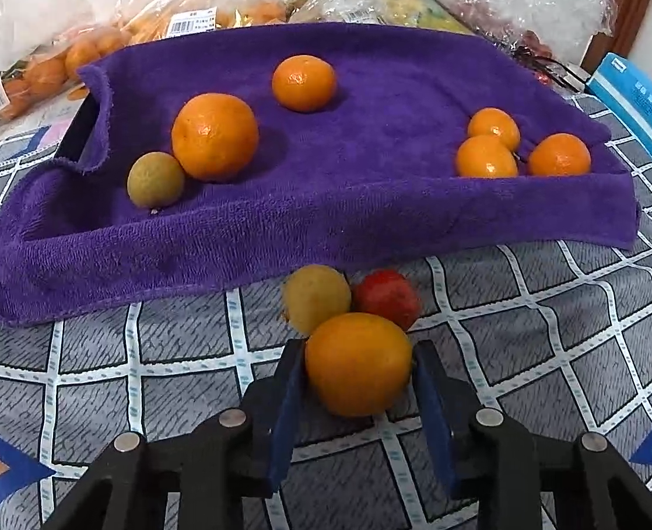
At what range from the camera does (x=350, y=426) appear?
0.368ft

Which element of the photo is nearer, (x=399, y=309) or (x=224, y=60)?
(x=399, y=309)

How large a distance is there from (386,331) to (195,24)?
0.31 metres

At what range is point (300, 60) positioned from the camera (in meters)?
0.20

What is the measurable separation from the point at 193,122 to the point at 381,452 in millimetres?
153

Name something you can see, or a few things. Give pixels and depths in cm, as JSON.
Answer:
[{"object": "yellow-green fruit", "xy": [316, 297], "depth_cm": 12.1}, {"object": "red fruit", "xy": [387, 299], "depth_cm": 12.4}, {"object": "purple towel-lined tray", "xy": [319, 210], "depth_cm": 12.3}]

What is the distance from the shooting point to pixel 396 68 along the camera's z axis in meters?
0.26

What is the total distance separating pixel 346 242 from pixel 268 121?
115 mm

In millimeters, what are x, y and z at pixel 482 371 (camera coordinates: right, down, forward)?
(60, 42, 126)

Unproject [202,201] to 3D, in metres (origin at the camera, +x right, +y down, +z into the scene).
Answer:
(-0.060, -0.030, 0.163)

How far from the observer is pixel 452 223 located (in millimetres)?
142

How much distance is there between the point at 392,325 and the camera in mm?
110

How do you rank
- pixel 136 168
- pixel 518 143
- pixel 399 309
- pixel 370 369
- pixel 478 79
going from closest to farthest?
pixel 370 369, pixel 399 309, pixel 136 168, pixel 518 143, pixel 478 79

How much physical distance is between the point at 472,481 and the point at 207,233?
0.11 m

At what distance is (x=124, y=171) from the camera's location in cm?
17.0

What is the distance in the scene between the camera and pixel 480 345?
0.13 meters

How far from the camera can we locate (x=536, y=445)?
0.07 m

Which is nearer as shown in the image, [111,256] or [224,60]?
[111,256]
